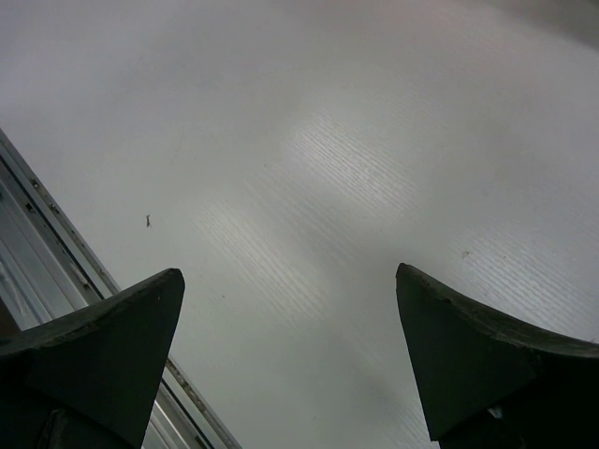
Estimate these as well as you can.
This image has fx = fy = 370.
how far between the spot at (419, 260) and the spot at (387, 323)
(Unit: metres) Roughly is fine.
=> 0.05
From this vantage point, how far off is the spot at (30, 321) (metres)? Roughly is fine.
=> 0.41
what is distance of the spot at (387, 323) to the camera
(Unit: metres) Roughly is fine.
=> 0.28
